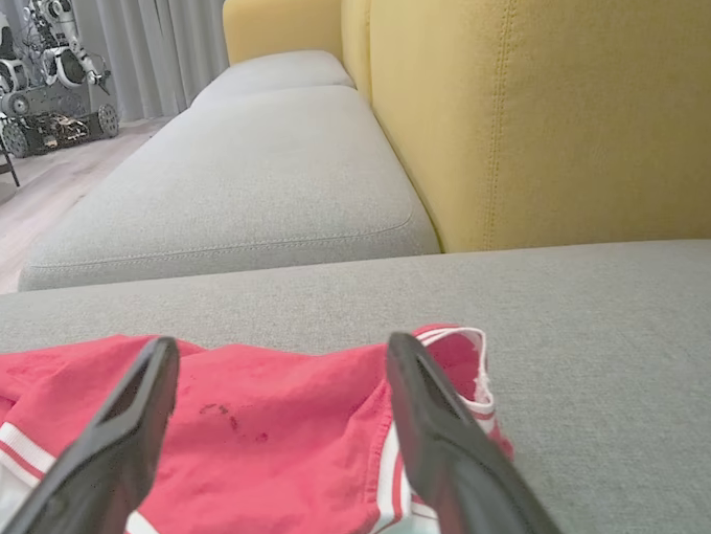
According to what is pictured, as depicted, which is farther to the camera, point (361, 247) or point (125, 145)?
point (125, 145)

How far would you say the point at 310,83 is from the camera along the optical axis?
1.692 metres

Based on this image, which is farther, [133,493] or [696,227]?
[696,227]

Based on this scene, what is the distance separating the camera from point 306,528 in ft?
0.600

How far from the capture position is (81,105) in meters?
3.077

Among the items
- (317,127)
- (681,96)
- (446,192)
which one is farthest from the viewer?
(317,127)

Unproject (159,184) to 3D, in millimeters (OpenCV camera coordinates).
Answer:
(-297, -125, 758)

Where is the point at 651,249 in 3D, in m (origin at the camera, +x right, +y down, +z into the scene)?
(0.243, -0.013, 0.468)

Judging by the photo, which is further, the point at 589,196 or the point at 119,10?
the point at 119,10

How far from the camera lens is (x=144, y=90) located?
138.66 inches

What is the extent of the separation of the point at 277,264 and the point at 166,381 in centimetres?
53.2

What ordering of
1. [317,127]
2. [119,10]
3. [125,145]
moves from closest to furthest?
[317,127] < [125,145] < [119,10]

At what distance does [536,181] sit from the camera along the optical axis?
0.553m

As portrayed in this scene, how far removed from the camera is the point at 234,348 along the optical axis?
0.858 ft

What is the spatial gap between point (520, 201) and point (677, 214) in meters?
0.153

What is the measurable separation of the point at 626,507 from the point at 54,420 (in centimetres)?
26.3

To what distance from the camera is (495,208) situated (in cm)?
57.9

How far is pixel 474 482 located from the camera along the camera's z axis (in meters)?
0.075

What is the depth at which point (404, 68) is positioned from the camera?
3.037ft

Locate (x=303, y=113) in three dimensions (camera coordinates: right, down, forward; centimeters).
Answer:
(-11.5, -32.9, 113.8)

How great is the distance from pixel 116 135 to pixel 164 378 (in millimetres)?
3499

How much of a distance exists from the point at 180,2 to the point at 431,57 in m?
3.252

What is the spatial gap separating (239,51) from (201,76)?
90.4cm
